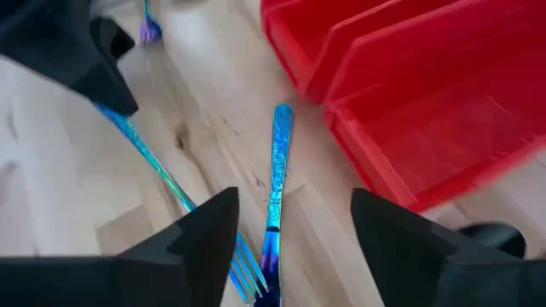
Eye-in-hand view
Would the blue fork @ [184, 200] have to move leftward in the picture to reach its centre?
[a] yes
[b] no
[b]
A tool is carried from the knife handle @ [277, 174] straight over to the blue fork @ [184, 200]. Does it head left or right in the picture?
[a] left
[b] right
[a]
